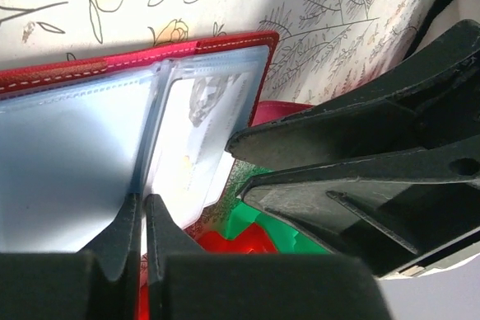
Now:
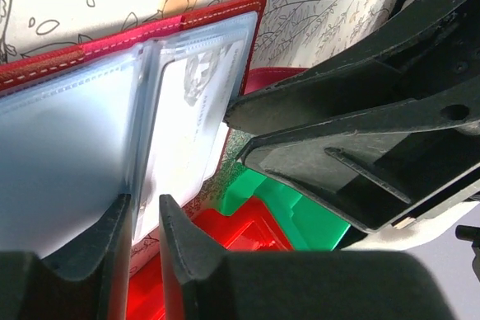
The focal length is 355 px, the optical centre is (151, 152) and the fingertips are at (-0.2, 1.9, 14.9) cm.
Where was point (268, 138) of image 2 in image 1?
[268, 177]
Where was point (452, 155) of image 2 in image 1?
[464, 209]
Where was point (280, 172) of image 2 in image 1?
[280, 211]
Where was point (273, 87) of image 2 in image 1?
[279, 121]
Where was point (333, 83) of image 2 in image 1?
[342, 121]
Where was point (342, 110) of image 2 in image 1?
[349, 150]
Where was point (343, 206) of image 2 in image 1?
[347, 250]
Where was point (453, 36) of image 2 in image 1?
[474, 81]
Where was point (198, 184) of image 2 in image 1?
[198, 211]
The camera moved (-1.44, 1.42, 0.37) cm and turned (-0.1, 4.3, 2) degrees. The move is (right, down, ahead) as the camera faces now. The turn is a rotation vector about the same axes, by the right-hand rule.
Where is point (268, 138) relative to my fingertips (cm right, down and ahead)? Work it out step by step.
Same point in image 1: (268, 177)
Lens distortion: small
Without the rotation = (268, 177) rotated by (0.1, -4.3, -2) degrees = (240, 172)
Parallax in y = 172 - 138 = 34 px
Pixels from centre = 172 - 152 = 20 px
Depth = (focal length * move down - pixels from centre * move ahead) / parallax = (355 * 1.42 - 20 * 0.37) / 34 = (504.1 - 7.4) / 34 = 496.7 / 34 = 14.6 cm
Right of the camera = (x - centre x) * depth / focal length = (268 - 151) * 14.6 / 355 = 4.8 cm
Down from the camera = (y - centre y) * depth / focal length = (138 - 152) * 14.6 / 355 = -0.6 cm
Offset = (right, down, depth) - fingertips = (4.8, -0.6, 14.6) - (-0.2, 1.9, 14.9) = (5.0, -2.5, -0.3) cm
Between the fingers? no
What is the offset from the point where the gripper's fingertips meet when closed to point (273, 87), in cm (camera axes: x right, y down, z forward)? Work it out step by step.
Same point in image 1: (279, 121)
Lens distortion: small
Without the rotation = (279, 121) rotated by (0.1, -4.3, -2) degrees = (249, 117)
Parallax in y = 117 - 87 = 30 px
Pixels from centre = 117 - 152 = -35 px
Depth = (focal length * move down - pixels from centre * move ahead) / parallax = (355 * 1.42 - (-35) * 0.37) / 30 = (504.1 - (-12.95)) / 30 = 517.05 / 30 = 17.2 cm
Right of the camera = (x - centre x) * depth / focal length = (273 - 151) * 17.2 / 355 = 5.9 cm
Down from the camera = (y - centre y) * depth / focal length = (87 - 152) * 17.2 / 355 = -3.1 cm
Offset = (right, down, depth) - fingertips = (5.9, -3.1, 17.2) - (-0.2, 1.9, 14.9) = (6.1, -5.0, 2.3) cm
Between the fingers? no
